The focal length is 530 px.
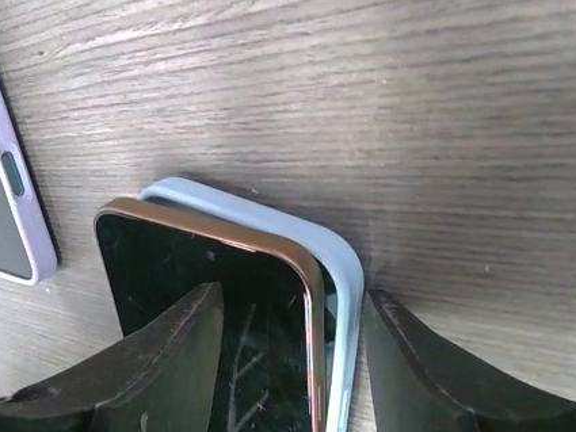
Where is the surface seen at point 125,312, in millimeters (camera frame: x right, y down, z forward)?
(-54, 32, 178)

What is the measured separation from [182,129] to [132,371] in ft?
0.324

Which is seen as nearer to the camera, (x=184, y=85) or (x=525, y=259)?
(x=525, y=259)

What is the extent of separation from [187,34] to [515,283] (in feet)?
0.360

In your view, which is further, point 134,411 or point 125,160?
point 125,160

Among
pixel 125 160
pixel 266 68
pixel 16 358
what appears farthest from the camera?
pixel 16 358

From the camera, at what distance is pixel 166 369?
8.8 cm

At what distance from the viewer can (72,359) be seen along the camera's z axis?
0.282 m

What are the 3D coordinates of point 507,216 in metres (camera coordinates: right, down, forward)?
(0.050, 0.000, 0.118)

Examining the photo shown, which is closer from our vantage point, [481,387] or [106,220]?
[481,387]

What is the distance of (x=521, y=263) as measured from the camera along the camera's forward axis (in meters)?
0.121

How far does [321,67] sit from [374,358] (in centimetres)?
7.3

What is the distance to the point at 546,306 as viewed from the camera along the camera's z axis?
0.121 m

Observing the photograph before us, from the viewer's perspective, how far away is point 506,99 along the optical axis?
0.110 meters

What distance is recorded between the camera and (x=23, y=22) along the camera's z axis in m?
0.193

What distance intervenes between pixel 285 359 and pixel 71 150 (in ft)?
0.395

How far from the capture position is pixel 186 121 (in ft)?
0.542

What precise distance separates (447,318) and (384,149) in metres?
0.048

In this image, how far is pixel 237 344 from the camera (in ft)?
0.515

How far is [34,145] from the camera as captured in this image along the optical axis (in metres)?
0.220

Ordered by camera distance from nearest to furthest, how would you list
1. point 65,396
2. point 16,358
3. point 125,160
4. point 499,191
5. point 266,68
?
point 65,396, point 499,191, point 266,68, point 125,160, point 16,358

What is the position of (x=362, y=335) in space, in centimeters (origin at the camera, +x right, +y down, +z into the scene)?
(2.2, 3.6, 15.8)

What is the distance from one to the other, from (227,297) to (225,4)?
79mm
